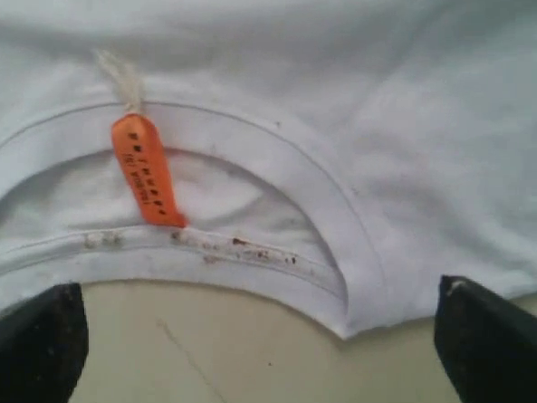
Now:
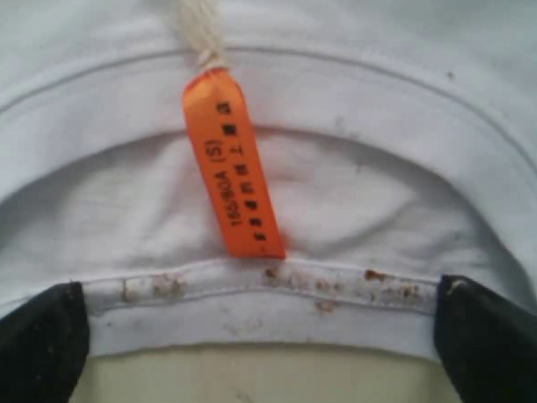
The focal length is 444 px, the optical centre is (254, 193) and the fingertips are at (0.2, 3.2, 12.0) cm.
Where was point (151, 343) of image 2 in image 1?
[103, 277]
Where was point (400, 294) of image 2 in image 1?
[256, 255]
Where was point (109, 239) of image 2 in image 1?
[77, 211]
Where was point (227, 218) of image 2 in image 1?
[141, 200]
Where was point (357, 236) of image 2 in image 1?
[227, 217]
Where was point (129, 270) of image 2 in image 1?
[89, 229]
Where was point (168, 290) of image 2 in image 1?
[112, 241]
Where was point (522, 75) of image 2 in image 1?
[322, 125]
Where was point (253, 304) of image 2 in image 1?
[166, 255]
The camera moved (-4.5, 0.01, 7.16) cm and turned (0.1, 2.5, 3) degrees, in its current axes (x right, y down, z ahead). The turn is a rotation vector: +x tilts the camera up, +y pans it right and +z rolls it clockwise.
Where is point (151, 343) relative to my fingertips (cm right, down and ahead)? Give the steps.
Same point in image 1: (103, 277)
Lens distortion: small
With the camera's turn undone = (103, 277) rotated by (-0.1, -2.5, -3) degrees = (86, 288)
Shift in x = 86 - 151 = -65 px
Pixels from centre = 86 - 254 = -168 px
Depth = (focal length * move right - pixels from centre * move ahead) / shift = (444 * (-4.5) - (-168) * 7.16) / (-65) = (-1998 - (-1202.88)) / (-65) = -795.12 / (-65) = 12.2 cm
Right of the camera = (x - centre x) * depth / focal length = (151 - 254) * 12.2 / 444 = -2.8 cm
Down from the camera = (y - centre y) * depth / focal length = (343 - 193) * 12.2 / 444 = 4.1 cm
From the fingertips = (right, down, depth) - fingertips = (-2.8, 4.1, 12.2) - (0.2, 3.2, 12.0) = (-3.0, 0.9, 0.2) cm
Would the fingertips close on that exact spot? maybe
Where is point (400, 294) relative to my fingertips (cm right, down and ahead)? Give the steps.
Same point in image 1: (256, 255)
Lens distortion: small
With the camera's turn undone = (256, 255) rotated by (-0.1, -2.5, -3) degrees = (240, 256)
Shift in x = 240 - 400 = -160 px
Pixels from centre = 240 - 254 = -14 px
Depth = (focal length * move right - pixels from centre * move ahead) / shift = (444 * (-4.5) - (-14) * 7.16) / (-160) = (-1998 - (-100.24)) / (-160) = -1897.76 / (-160) = 11.9 cm
Right of the camera = (x - centre x) * depth / focal length = (400 - 254) * 11.9 / 444 = 3.9 cm
Down from the camera = (y - centre y) * depth / focal length = (294 - 193) * 11.9 / 444 = 2.7 cm
From the fingertips = (right, down, depth) - fingertips = (3.9, 2.7, 11.9) - (0.2, 3.2, 12.0) = (3.7, -0.5, -0.1) cm
Would the fingertips close on that exact spot? maybe
